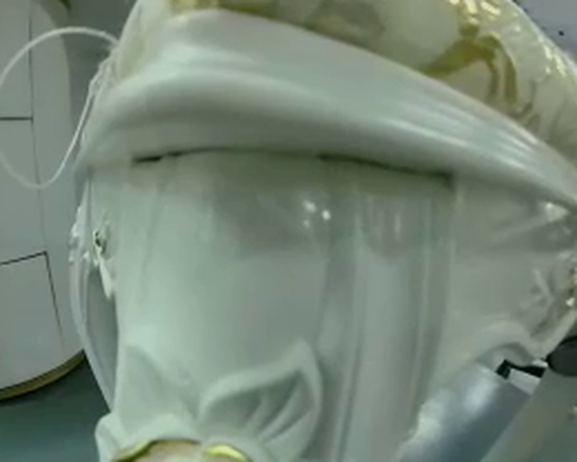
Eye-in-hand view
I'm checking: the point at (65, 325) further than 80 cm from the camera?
no
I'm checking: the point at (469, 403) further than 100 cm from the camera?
no
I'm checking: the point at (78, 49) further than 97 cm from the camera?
no
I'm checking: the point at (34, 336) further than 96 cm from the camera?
no
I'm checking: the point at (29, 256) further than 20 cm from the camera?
yes
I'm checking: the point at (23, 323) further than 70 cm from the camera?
no
